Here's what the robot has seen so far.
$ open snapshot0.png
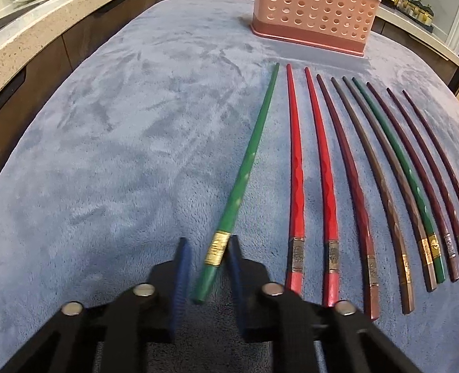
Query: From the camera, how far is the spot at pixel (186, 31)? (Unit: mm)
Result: 279
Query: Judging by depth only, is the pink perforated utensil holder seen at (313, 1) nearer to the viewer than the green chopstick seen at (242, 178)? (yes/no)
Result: No
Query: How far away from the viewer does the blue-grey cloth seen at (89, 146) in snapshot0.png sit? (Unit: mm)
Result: 155
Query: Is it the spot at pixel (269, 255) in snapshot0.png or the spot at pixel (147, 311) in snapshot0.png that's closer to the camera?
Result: spot at pixel (147, 311) in snapshot0.png
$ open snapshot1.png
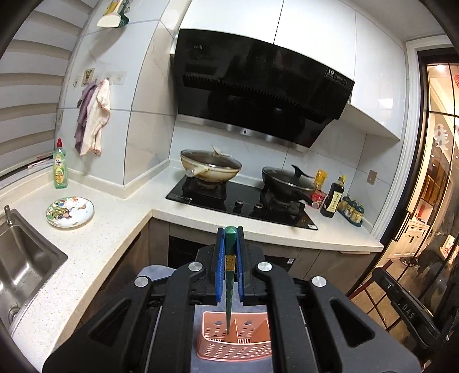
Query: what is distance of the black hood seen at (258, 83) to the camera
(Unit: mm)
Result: 730
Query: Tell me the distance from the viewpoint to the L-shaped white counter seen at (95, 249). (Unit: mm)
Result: 357
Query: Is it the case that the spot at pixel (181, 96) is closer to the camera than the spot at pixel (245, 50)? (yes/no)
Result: No
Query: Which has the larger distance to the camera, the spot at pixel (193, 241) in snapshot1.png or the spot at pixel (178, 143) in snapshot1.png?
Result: spot at pixel (178, 143) in snapshot1.png
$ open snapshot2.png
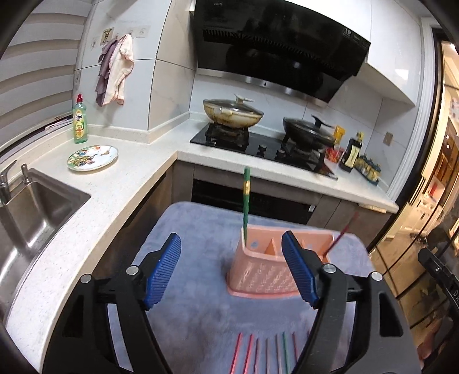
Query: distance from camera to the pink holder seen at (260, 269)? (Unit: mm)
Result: 258
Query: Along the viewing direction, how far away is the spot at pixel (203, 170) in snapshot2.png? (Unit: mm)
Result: 727
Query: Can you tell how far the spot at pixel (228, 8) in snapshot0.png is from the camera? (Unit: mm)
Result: 361
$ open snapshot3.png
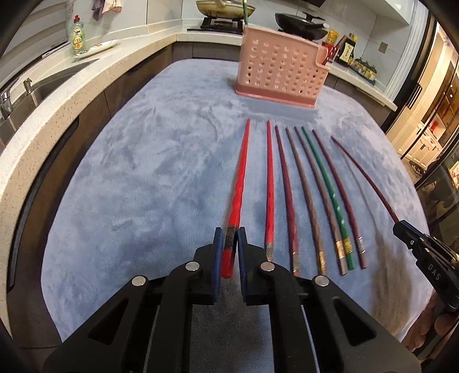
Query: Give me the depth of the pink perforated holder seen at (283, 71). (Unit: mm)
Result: 271
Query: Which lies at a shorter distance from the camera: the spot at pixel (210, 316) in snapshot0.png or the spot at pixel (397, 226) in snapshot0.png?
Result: spot at pixel (210, 316) in snapshot0.png
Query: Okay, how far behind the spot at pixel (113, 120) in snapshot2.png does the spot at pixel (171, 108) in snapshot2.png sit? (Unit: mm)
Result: 199
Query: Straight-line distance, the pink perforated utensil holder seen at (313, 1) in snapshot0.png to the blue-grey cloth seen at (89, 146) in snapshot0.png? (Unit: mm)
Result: 315
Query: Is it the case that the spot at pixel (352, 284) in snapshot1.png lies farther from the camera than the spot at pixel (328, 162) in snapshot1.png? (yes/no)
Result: No
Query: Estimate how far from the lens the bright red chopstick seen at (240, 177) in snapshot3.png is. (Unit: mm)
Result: 197
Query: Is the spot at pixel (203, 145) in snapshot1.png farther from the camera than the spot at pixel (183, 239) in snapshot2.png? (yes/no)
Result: Yes
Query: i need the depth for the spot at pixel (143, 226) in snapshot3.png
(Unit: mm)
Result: 153
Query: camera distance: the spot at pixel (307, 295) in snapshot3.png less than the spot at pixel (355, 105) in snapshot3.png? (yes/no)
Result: Yes
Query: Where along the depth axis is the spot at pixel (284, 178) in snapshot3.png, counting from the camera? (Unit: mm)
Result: 208
